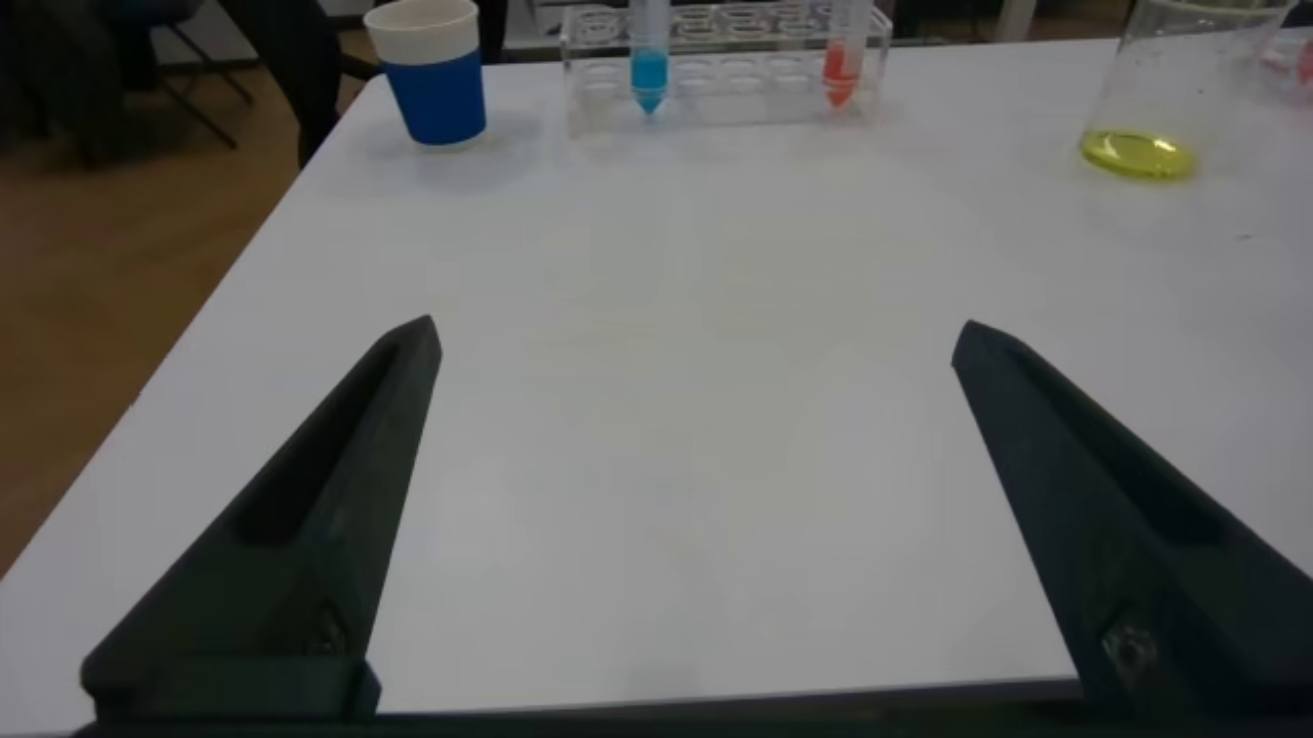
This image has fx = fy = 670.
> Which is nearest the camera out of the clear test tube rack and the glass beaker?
The glass beaker
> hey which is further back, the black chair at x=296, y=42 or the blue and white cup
The black chair
